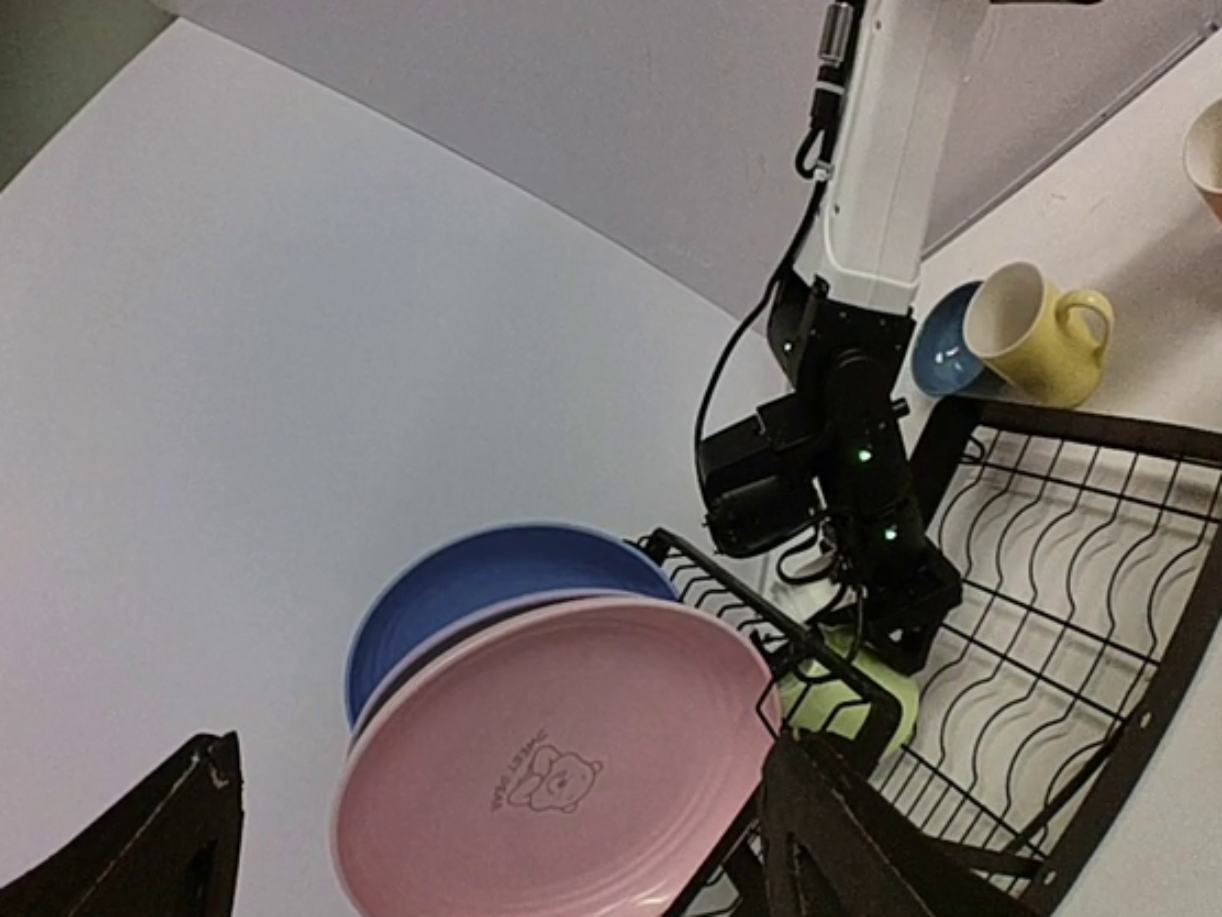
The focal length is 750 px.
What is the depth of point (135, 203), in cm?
69.3
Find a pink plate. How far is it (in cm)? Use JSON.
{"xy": [554, 772], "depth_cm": 29.4}
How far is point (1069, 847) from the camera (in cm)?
26.0
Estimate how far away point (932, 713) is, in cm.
43.6
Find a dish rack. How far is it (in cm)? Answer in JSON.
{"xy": [1078, 520], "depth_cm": 39.7}
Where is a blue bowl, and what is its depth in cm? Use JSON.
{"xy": [506, 564], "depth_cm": 37.9}
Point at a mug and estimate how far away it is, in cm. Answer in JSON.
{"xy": [1029, 330], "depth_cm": 42.0}
